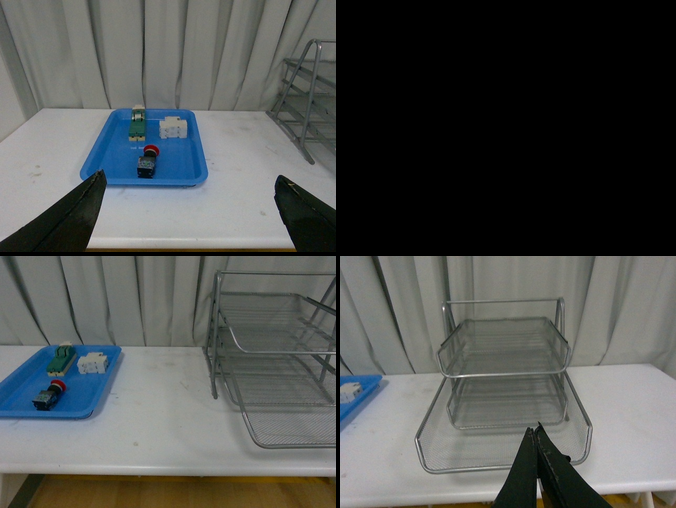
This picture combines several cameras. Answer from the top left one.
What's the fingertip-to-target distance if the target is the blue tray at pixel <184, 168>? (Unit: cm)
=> 40.3
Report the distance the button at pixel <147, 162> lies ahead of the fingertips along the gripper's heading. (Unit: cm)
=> 28.6
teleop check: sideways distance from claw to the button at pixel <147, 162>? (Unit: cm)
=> 5.2 left
